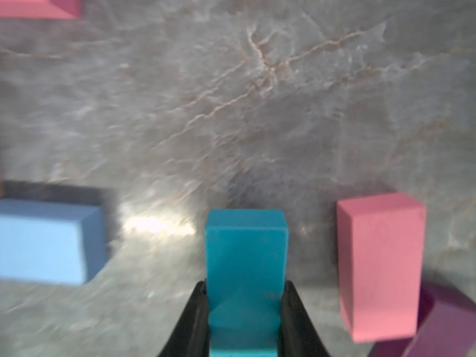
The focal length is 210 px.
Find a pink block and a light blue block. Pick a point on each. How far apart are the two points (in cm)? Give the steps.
Pink block: at (381, 221), depth ≈ 8.1 cm
Light blue block: at (11, 238), depth ≈ 8.6 cm
Difference in the image plane ≈ 14.8 cm
Depth difference = 8.6 − 8.1 = 0.5 cm
Straight-line distance = √(difference in the image plane² + depth difference²) = √(14.8² + 0.5²) = 14.8 cm
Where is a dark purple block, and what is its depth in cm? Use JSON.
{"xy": [452, 320], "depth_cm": 9.4}
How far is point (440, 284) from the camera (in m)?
0.104
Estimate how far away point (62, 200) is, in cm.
9.7
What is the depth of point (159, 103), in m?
0.085
